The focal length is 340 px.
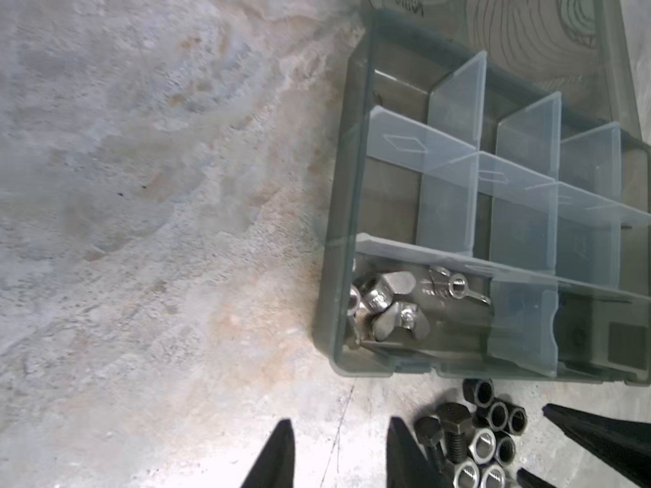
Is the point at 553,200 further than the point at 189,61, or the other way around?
the point at 553,200

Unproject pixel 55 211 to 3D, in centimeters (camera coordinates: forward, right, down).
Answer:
(17.5, -13.5, -1.5)

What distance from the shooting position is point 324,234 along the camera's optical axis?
0.23m

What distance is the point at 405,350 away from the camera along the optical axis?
230 mm

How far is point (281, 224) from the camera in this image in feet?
0.71

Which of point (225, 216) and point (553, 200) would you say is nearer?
point (225, 216)

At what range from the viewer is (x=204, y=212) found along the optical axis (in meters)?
0.20

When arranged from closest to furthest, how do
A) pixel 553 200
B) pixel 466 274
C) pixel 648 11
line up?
1. pixel 553 200
2. pixel 466 274
3. pixel 648 11

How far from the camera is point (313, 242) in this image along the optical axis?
0.22 meters

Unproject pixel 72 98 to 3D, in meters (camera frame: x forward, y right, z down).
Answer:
(0.181, -0.131, -0.071)

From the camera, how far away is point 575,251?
27.7 centimetres

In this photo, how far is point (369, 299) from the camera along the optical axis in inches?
8.46

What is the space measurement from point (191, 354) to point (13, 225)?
10.3 cm

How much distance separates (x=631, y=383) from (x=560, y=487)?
107mm

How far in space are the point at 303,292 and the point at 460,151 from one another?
12.9cm

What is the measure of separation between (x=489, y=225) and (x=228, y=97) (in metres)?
0.22

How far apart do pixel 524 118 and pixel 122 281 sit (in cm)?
29.5

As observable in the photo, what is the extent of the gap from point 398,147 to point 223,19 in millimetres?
132

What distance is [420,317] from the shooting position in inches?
9.33

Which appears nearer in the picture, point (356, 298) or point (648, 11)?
point (356, 298)

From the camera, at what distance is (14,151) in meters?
0.17

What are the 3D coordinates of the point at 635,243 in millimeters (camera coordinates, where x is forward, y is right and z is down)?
(296, 284, 0)

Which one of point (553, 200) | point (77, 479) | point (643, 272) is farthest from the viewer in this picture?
point (643, 272)
